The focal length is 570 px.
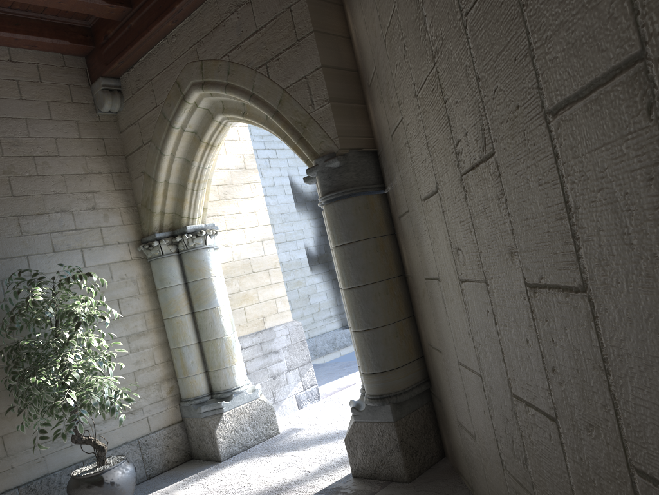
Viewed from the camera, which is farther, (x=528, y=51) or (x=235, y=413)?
(x=235, y=413)

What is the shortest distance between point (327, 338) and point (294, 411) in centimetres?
323

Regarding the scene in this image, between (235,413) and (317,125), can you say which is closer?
(317,125)

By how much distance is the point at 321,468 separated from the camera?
349 cm

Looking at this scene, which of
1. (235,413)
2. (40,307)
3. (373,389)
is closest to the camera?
(373,389)

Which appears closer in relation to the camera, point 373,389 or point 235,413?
point 373,389

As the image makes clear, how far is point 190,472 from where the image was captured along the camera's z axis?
4045mm

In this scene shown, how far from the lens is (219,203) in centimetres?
497

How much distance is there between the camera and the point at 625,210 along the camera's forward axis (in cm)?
90

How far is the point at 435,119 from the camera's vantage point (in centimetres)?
185

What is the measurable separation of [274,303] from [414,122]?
3.31 meters

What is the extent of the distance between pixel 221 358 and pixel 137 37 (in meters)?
2.31

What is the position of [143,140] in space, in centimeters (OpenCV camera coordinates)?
(-137, -98, 420)

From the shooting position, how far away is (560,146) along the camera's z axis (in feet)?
3.49

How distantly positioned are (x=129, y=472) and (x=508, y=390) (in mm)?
2621

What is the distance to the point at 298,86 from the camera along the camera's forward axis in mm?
3074

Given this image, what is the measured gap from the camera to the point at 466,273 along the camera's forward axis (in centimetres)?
190

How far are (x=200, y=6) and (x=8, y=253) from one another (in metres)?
2.00

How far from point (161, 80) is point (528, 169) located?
3320mm

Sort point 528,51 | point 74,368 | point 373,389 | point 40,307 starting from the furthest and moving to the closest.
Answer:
point 74,368, point 40,307, point 373,389, point 528,51

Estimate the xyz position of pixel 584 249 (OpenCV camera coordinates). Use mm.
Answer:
(475, -45, 1063)

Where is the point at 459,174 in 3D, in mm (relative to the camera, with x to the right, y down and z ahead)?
(394, -303, 1732)

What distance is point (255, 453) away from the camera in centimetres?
415
